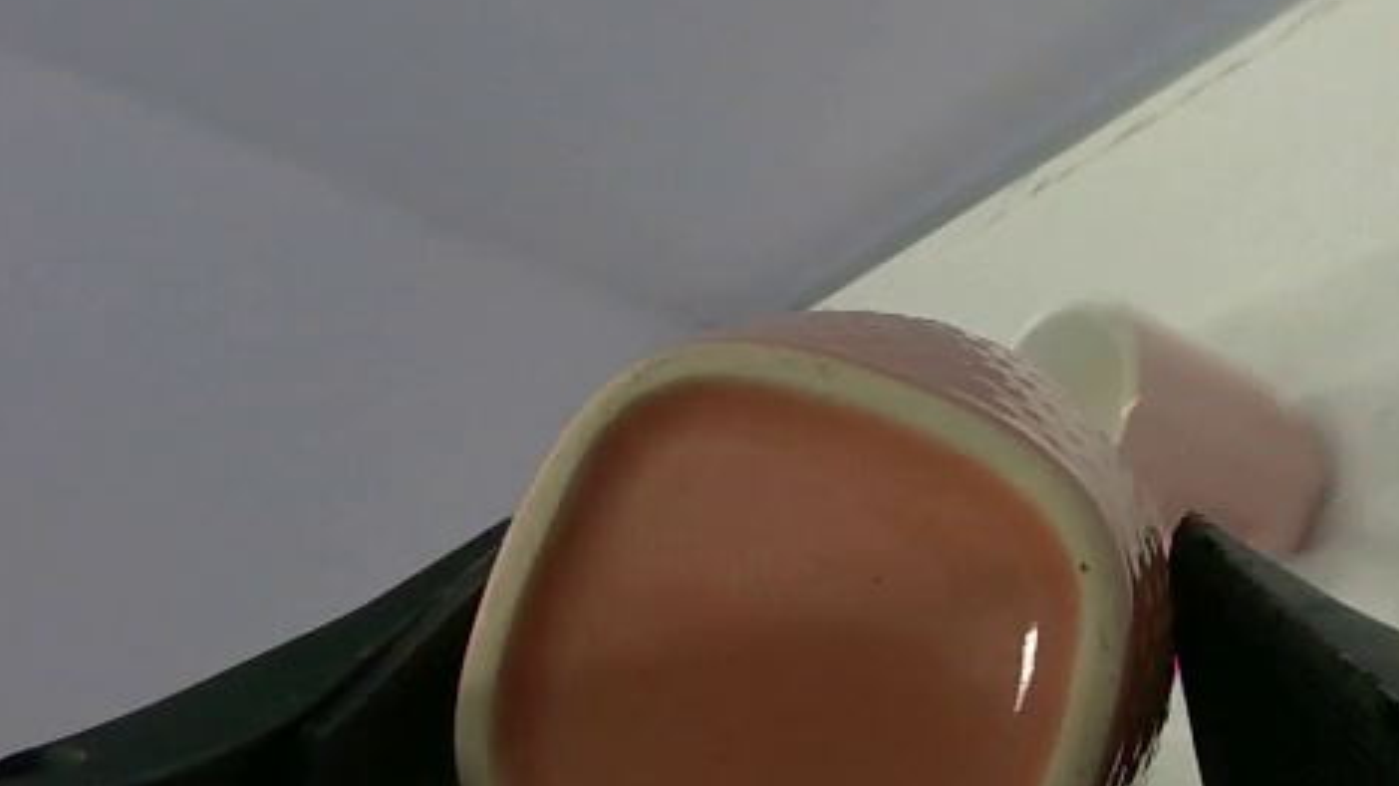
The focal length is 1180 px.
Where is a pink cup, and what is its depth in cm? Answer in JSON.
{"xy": [1200, 431], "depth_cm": 39.0}
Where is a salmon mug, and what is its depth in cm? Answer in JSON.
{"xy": [817, 679], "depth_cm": 9.2}
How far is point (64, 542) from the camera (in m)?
0.758
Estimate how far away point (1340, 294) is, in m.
0.462
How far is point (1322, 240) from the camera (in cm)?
47.9
